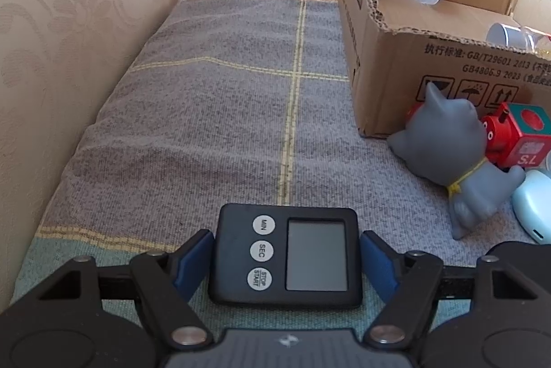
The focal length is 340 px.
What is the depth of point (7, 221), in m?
0.135
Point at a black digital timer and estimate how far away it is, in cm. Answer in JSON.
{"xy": [285, 256], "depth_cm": 13.7}
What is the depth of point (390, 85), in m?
0.172
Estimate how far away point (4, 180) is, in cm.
13.3
